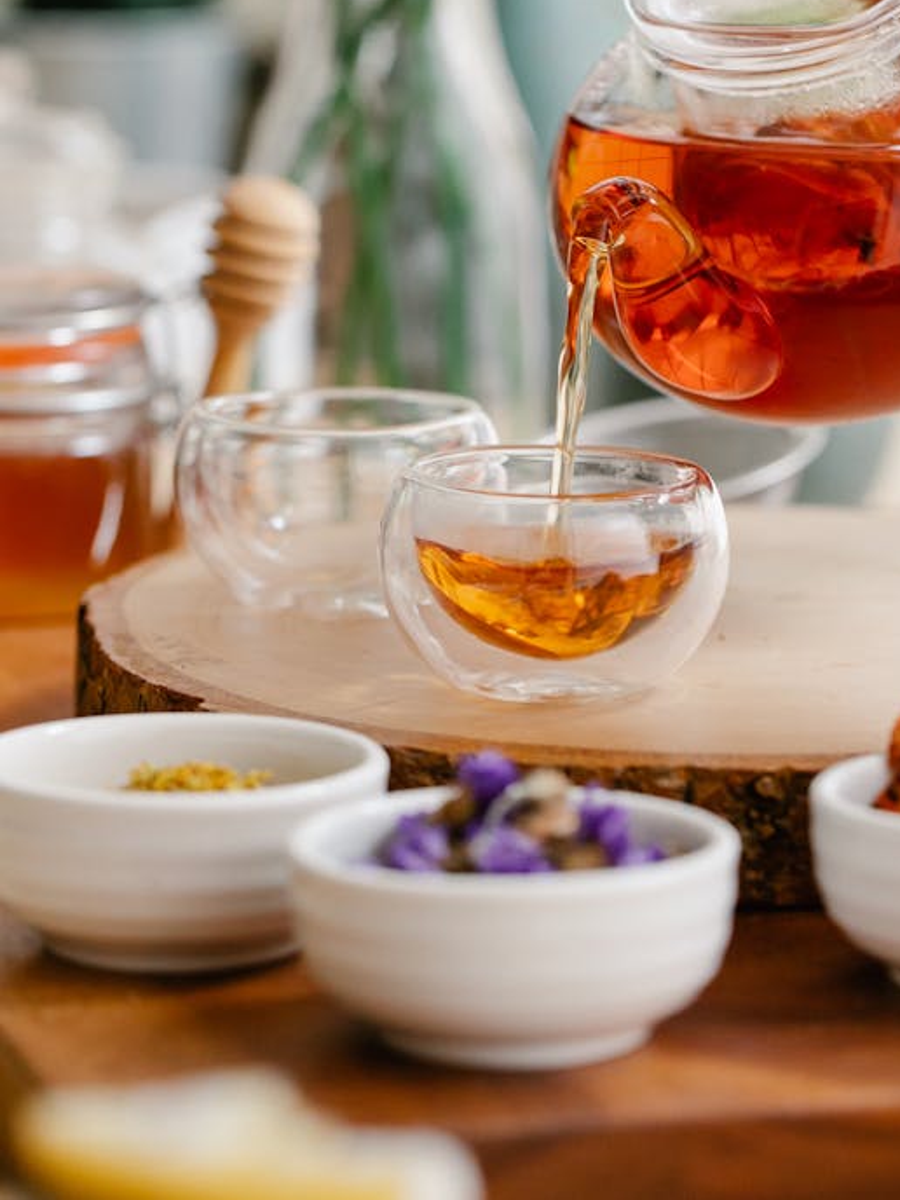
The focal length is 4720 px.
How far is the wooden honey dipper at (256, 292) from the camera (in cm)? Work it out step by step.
Opposite edges: (276, 178), (232, 394)
True size ≈ 5.3 cm
Apparent size = sqrt((276 - 232)^2 + (394 - 178)^2) = 220 px
Distance from the camera = focal length * true size / apparent size = 4720 * 5.3 / 220 = 113.7 cm
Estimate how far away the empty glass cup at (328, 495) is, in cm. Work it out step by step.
Opposite edges: (179, 439), (494, 439)
True size ≈ 6.9 cm
Apparent size = 494 - 179 = 315 px
Distance from the camera = focal length * true size / apparent size = 4720 * 6.9 / 315 = 103.4 cm
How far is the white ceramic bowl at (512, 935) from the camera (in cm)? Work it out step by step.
Opposite edges: (294, 918), (733, 932)
True size ≈ 7.3 cm
Apparent size = sqrt((733 - 294)^2 + (932 - 918)^2) = 439 px
Distance from the camera = focal length * true size / apparent size = 4720 * 7.3 / 439 = 78.5 cm
